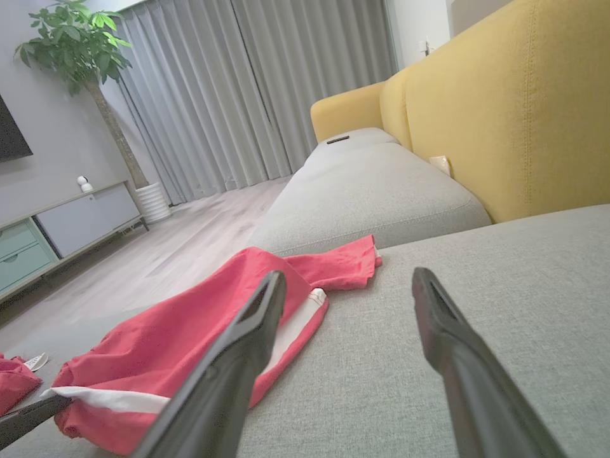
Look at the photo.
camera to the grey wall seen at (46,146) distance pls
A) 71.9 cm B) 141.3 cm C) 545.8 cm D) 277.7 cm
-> D) 277.7 cm
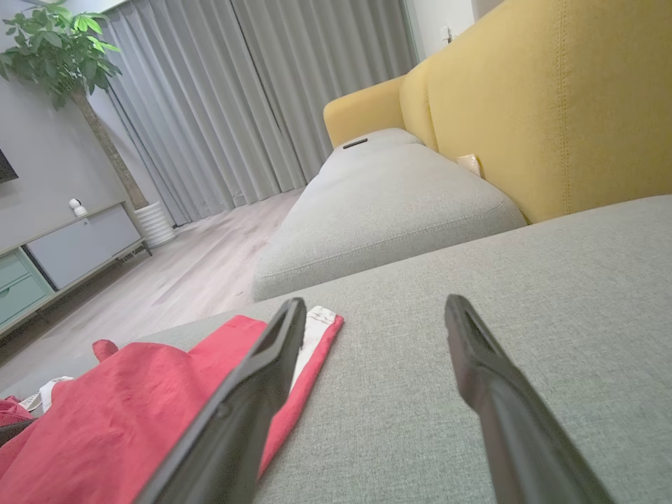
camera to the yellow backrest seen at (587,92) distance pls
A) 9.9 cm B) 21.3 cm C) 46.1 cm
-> C) 46.1 cm
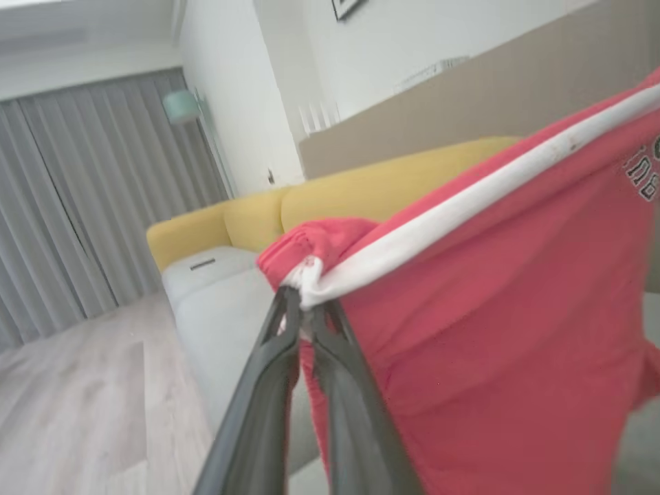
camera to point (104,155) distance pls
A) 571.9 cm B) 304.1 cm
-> B) 304.1 cm
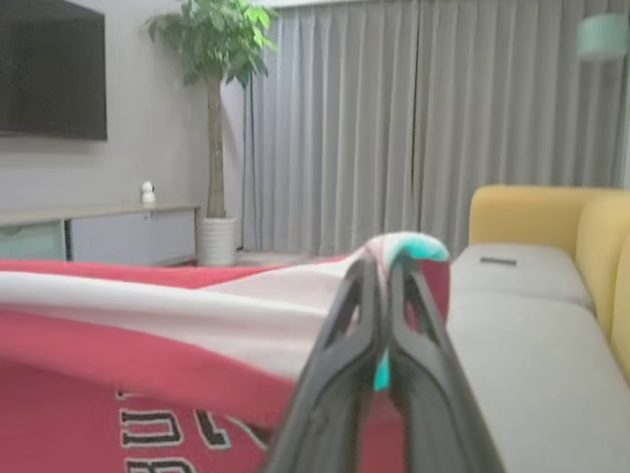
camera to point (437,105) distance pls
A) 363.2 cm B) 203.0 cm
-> A) 363.2 cm
